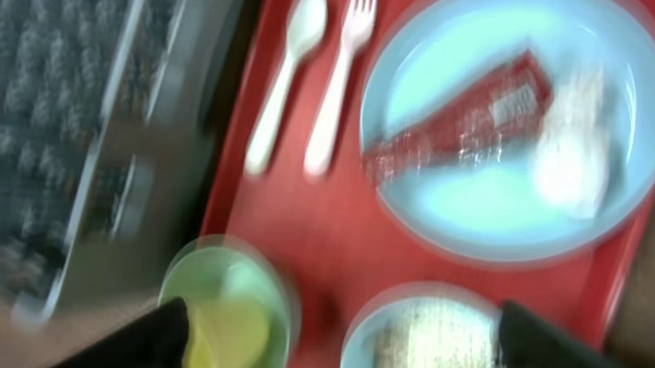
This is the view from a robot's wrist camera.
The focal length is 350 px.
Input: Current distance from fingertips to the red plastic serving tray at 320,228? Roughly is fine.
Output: 191 millimeters.
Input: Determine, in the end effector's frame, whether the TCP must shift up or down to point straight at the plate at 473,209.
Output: Down.
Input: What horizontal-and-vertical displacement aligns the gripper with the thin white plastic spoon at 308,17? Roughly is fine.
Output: Left by 29 millimeters / up by 76 millimeters.
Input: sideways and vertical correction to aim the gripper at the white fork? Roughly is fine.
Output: Right by 10 millimeters / up by 68 millimeters.
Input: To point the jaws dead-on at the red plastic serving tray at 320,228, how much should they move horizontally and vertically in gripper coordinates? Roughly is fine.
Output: Left by 19 millimeters / down by 78 millimeters.
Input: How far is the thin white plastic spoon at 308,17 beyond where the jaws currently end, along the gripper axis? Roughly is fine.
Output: 245 millimeters.
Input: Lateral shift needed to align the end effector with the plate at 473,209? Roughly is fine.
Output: Right by 90 millimeters.
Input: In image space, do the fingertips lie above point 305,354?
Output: Yes.
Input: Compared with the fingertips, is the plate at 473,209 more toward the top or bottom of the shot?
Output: Top.
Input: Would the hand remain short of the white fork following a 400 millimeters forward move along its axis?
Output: No.
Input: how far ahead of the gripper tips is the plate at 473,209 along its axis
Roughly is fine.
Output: 146 millimeters.
